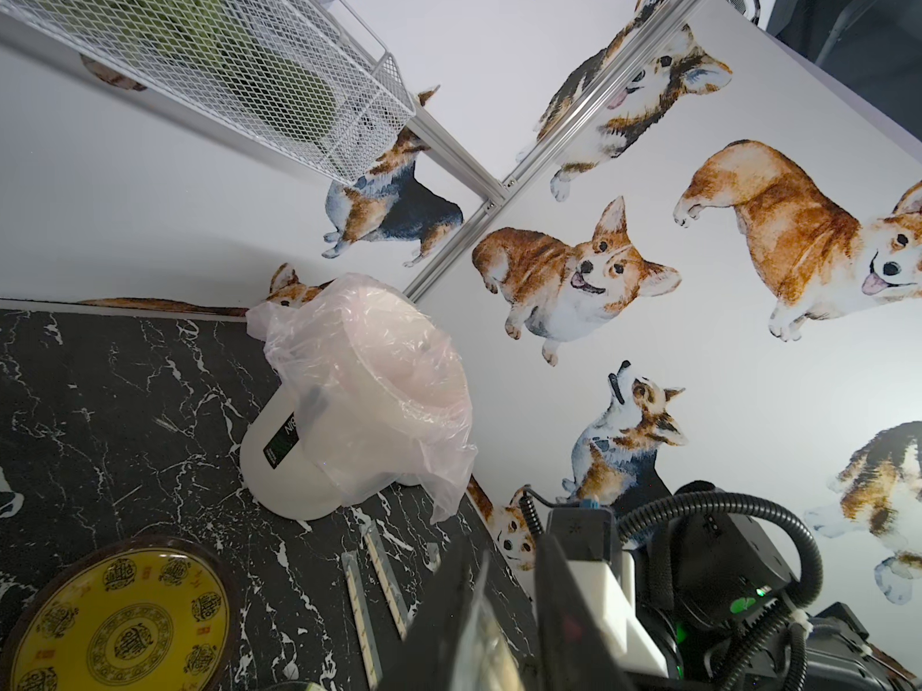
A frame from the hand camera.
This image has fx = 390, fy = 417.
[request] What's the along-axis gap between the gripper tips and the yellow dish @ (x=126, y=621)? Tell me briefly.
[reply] 12.6 cm forward.
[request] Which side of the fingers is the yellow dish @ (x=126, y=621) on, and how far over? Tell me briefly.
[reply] 31.7 cm left, approximately.
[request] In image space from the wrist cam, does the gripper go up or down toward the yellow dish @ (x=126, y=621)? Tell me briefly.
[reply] I'd say down.
